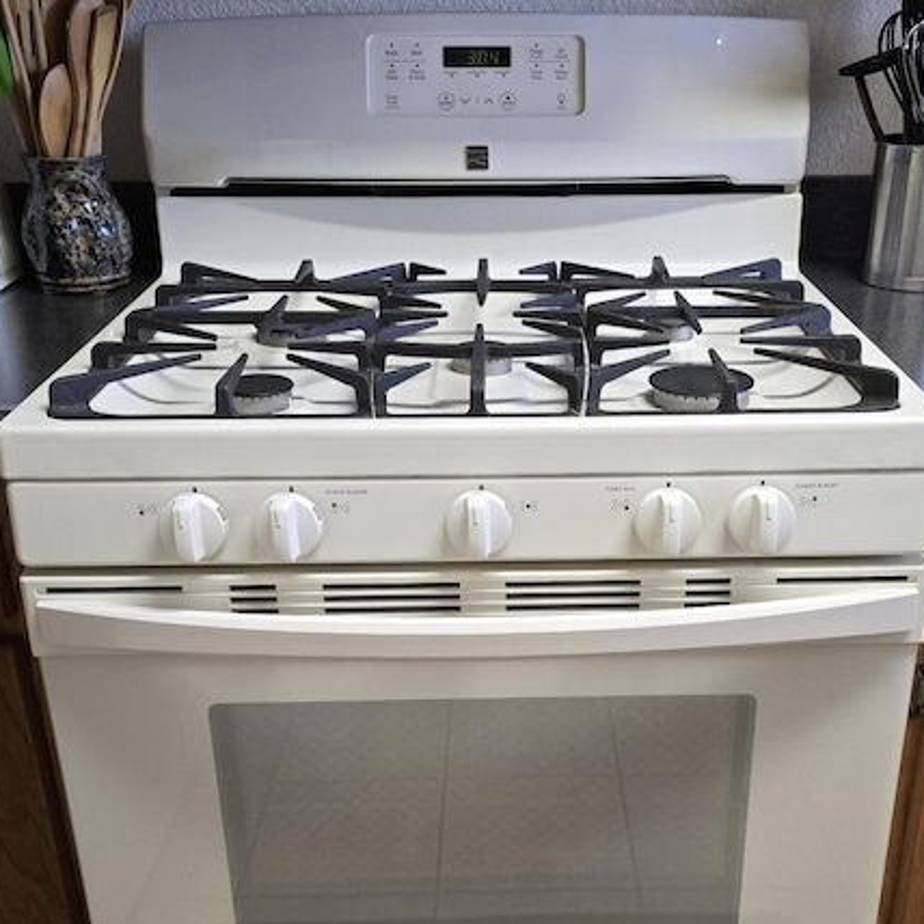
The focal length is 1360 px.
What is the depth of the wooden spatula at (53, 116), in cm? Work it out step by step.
Endpoints: (56, 64), (56, 159)
True size ≈ 10.2 cm
Size in the image = 159 - 64 = 95 px
Depth = focal length · true size / size in the image = 1360 · 10.2 / 95 = 146.0 cm
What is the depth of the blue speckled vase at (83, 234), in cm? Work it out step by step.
Endpoints: (77, 158), (77, 293)
True size ≈ 15.1 cm
Size in the image = 293 - 158 = 135 px
Depth = focal length · true size / size in the image = 1360 · 15.1 / 135 = 152.1 cm
